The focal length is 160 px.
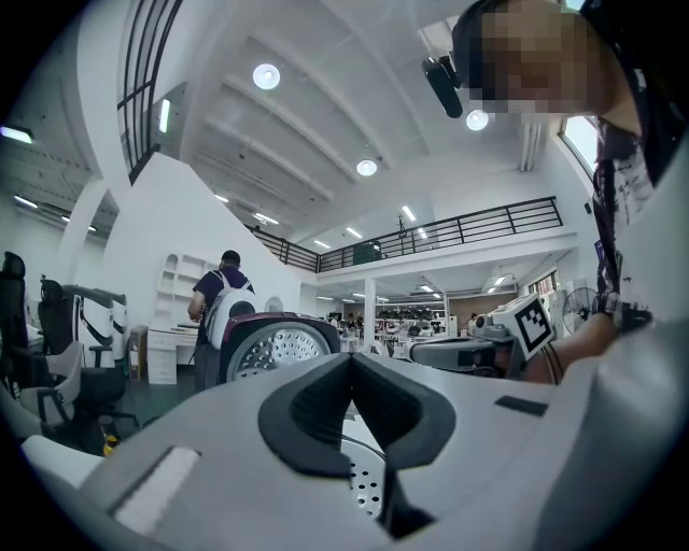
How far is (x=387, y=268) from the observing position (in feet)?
14.580

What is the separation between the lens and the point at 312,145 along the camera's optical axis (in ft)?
14.865

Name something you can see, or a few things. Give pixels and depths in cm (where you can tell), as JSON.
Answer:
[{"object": "tray", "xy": [367, 484]}, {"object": "lid", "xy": [278, 345], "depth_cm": 29.6}]

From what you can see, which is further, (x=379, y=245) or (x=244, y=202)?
(x=244, y=202)

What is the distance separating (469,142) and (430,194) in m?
2.120

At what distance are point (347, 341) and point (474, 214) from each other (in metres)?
5.202

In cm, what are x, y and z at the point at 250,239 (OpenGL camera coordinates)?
(-198.8, 70.8, -304.5)

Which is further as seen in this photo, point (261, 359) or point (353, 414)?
point (353, 414)

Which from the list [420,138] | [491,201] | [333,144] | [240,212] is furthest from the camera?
[240,212]

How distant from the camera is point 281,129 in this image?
382.4 cm

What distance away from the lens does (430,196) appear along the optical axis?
438.0cm

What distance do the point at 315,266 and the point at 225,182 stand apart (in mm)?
5258

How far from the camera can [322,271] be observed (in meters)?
6.542

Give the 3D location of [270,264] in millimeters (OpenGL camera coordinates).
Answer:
(-1664, 207, -3383)

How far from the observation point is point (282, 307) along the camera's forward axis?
3.489 m

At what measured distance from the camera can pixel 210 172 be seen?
4.635 m

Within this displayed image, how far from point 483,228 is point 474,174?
1.744 metres

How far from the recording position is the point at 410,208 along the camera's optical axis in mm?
6133
